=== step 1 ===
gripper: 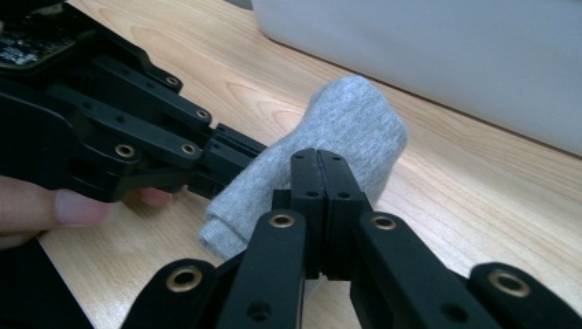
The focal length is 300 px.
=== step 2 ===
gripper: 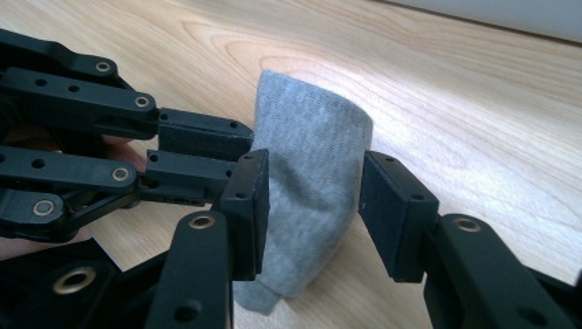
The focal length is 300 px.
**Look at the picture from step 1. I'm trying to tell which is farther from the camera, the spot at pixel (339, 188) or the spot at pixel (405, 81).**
the spot at pixel (405, 81)

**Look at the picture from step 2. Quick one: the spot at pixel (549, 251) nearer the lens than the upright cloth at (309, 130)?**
no

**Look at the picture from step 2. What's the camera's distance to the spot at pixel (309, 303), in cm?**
12.5 centimetres

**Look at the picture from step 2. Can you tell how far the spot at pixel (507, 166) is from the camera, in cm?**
12.6 centimetres

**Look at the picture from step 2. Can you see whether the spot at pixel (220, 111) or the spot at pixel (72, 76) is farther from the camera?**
the spot at pixel (220, 111)

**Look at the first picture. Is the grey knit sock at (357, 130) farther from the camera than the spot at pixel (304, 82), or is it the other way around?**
the spot at pixel (304, 82)

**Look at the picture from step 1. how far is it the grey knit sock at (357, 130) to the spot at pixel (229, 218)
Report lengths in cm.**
4.9 centimetres

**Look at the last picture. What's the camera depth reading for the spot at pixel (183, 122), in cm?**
11.7 centimetres

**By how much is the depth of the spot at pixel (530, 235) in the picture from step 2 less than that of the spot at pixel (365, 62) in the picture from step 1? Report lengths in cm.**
7.8 centimetres

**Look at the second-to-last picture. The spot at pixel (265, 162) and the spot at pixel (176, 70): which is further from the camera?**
the spot at pixel (176, 70)

